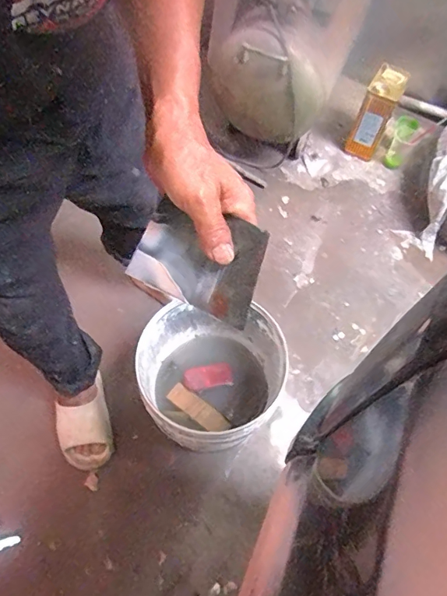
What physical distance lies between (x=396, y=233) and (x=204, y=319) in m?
0.761

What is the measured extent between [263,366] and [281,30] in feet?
2.738

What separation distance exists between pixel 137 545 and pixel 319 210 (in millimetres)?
1090

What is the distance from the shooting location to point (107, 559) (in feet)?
3.130

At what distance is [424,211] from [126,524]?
122.4cm

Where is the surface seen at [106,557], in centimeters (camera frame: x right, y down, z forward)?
(-25.4, 56.2, 95.8)

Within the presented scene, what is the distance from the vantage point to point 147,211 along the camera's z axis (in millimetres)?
831

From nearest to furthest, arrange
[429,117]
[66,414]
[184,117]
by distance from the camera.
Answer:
[184,117]
[66,414]
[429,117]

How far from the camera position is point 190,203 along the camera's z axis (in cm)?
34.8

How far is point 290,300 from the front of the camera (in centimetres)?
127.3

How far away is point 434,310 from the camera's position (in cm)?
22.0

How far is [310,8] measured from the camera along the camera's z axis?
3.513ft

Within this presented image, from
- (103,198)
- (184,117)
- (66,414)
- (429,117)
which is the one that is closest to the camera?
(184,117)

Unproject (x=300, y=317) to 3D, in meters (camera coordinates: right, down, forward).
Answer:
(0.215, 0.056, 1.242)

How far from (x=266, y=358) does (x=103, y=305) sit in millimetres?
530

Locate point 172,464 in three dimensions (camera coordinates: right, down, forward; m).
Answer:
(-0.126, 0.412, 1.097)

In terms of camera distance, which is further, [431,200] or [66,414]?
[431,200]

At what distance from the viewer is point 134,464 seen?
109.8 centimetres

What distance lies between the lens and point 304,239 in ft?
4.582

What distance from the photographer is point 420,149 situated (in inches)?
57.46

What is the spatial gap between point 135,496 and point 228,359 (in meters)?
0.396

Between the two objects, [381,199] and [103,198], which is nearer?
[103,198]

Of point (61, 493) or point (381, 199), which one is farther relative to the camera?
point (381, 199)
